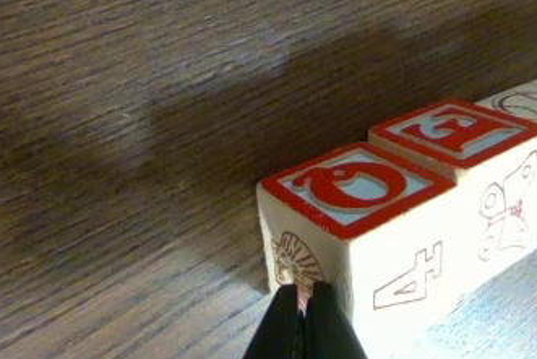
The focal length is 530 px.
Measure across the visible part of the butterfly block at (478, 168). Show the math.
Physical size: about 4.0 cm
Opposite edges: (440, 103), (528, 253)
Size in the image = sqrt((528 - 440)^2 + (253 - 103)^2) = 174 px
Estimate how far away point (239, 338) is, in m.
0.119
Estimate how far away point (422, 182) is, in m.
0.102
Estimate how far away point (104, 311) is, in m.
0.099
